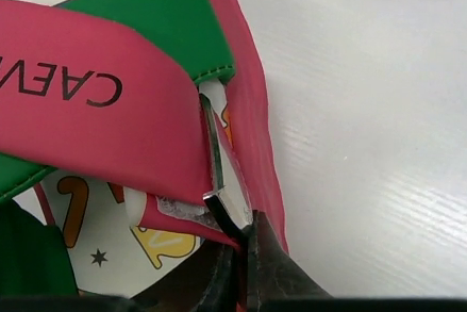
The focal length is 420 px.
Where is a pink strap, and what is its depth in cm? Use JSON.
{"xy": [85, 98], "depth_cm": 11.0}
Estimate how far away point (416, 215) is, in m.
0.278
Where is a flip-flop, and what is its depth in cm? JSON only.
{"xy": [62, 79], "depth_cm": 11.1}
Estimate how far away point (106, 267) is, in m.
0.150
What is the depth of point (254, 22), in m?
0.302
